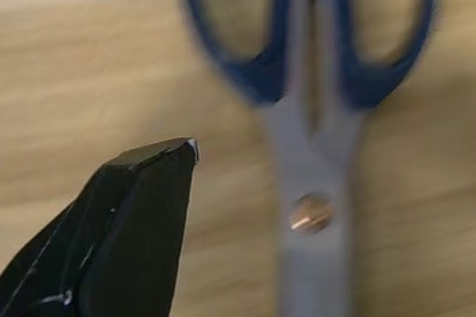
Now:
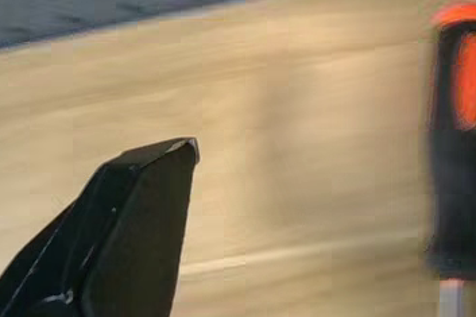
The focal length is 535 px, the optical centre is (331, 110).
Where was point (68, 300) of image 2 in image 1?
on the gripper
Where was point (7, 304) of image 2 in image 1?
on the gripper
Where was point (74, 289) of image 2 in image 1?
on the gripper
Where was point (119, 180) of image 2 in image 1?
on the gripper
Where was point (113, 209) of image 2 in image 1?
on the gripper
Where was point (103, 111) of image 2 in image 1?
out of view
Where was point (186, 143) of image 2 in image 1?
on the gripper
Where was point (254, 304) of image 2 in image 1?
out of view
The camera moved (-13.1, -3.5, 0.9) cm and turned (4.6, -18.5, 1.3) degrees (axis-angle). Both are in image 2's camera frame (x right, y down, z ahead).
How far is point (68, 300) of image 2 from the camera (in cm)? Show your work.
Same point in image 1: it moves with the camera, so can't triangulate
Depth ~ 6.0 cm
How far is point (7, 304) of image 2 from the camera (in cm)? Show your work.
Same point in image 1: it moves with the camera, so can't triangulate
Depth ~ 6.0 cm
